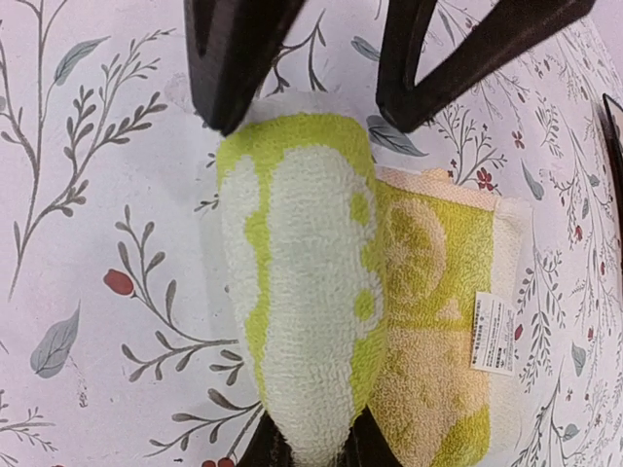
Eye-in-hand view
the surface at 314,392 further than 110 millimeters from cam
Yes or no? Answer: no
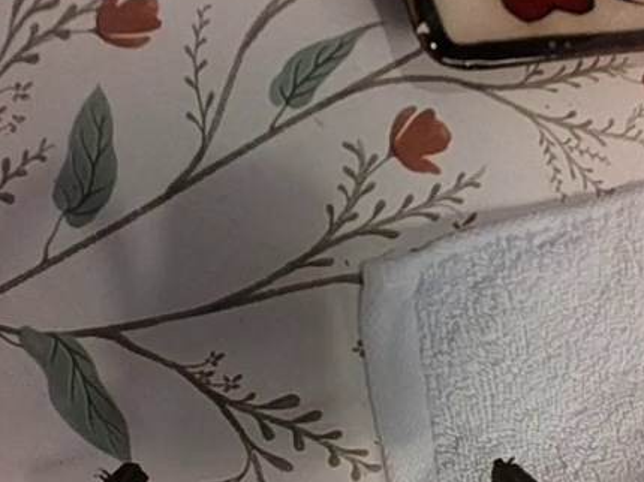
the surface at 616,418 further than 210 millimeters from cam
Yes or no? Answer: no
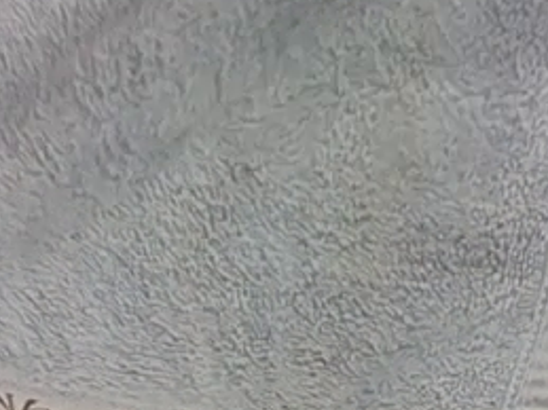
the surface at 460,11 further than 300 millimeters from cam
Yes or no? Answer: no
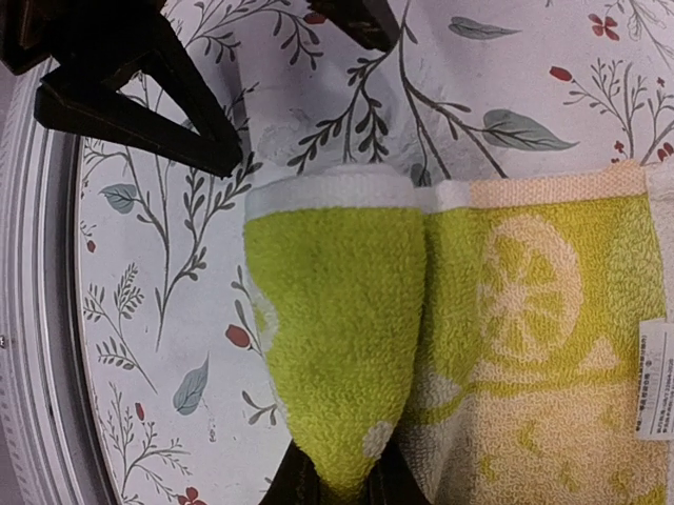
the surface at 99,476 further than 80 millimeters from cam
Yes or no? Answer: yes
